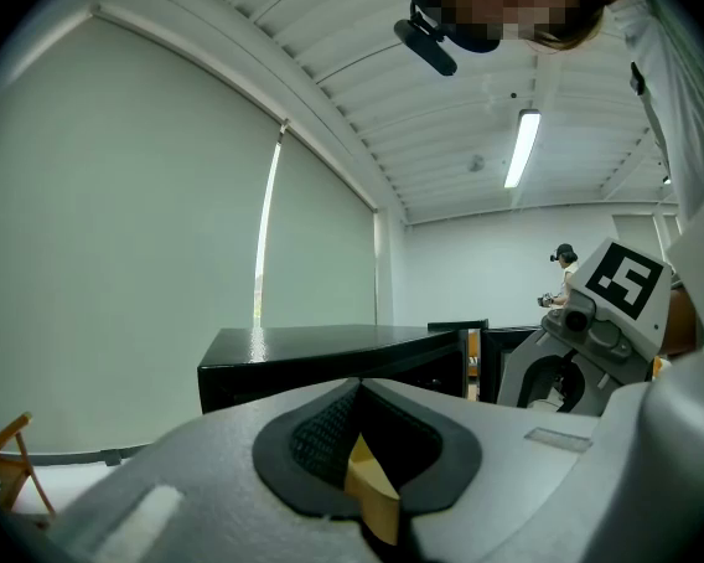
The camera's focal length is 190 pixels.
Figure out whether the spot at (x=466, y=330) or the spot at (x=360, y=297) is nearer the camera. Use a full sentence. The nearer to the camera, of the spot at (x=360, y=297) and the spot at (x=466, y=330), is the spot at (x=466, y=330).
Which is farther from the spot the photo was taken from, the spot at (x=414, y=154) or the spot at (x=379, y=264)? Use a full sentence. In this photo, of the spot at (x=414, y=154) and the spot at (x=379, y=264), the more distant one is the spot at (x=379, y=264).
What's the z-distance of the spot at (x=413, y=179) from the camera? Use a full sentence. The spot at (x=413, y=179) appears at a camera distance of 239 cm.
